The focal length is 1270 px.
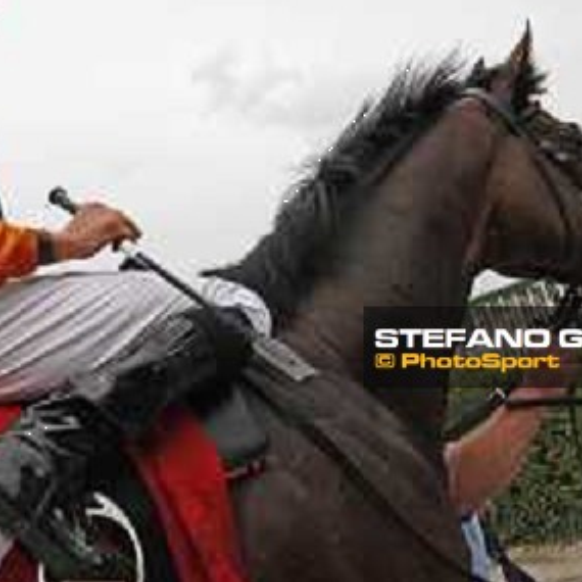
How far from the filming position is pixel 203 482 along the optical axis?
7.00 ft

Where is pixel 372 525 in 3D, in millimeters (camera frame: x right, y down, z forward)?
(143, 413, 2264)

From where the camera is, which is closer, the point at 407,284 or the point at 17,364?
the point at 17,364

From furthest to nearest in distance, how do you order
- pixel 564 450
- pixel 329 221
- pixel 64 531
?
pixel 564 450, pixel 329 221, pixel 64 531

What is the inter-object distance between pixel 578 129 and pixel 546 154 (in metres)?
0.13

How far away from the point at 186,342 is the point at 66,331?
218 millimetres

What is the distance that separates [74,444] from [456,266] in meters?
1.00

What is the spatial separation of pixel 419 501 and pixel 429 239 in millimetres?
596

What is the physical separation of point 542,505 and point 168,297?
52.3 inches

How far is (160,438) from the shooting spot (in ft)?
7.13

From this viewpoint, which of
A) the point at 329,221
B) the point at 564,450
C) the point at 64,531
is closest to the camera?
the point at 64,531

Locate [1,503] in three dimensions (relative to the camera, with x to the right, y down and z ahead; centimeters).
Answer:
(-45, 33, 197)

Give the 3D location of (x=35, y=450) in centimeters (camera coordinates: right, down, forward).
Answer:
(-41, 25, 203)

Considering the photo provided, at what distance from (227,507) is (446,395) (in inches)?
28.5

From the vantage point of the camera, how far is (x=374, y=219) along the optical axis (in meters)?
2.65

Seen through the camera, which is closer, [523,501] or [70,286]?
[70,286]

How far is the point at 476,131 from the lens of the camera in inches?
108

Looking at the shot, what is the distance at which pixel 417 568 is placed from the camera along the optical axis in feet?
7.50

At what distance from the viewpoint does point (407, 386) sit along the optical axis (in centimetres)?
260

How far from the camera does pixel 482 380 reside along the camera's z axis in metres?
2.88

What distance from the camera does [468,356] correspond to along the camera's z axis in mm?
2808

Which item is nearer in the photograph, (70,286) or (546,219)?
(70,286)

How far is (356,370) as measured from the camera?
2.55 meters
